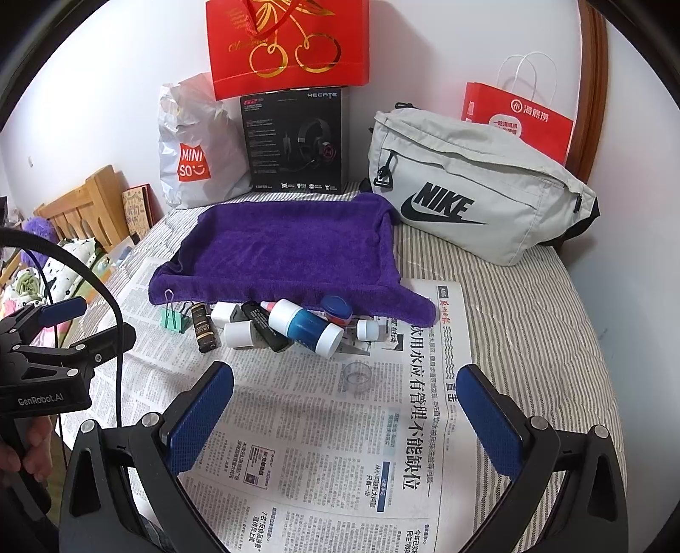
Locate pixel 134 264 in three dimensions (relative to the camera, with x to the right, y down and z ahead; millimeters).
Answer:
(-420, -48, 394)

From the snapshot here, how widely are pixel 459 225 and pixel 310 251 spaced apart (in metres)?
0.237

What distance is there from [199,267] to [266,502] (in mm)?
346

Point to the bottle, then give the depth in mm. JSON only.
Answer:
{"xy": [306, 325], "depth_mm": 259}

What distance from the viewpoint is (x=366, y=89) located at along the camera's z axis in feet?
1.423

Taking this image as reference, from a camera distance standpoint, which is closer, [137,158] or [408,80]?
[408,80]

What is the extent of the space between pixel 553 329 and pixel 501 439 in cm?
33.4

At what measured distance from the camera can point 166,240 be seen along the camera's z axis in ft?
1.470

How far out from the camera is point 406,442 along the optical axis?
0.205 metres

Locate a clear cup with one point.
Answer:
[358, 376]

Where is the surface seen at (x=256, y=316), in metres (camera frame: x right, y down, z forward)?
(-0.105, 0.032, 0.298)

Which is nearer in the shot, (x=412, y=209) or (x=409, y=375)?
(x=409, y=375)

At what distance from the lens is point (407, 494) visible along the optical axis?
17.0 cm

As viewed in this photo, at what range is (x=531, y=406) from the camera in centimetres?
21.6

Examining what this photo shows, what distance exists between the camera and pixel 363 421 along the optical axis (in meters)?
0.219

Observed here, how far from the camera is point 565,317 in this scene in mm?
300

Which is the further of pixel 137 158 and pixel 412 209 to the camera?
pixel 137 158

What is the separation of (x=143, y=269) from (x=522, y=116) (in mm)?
759

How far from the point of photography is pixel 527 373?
246 mm
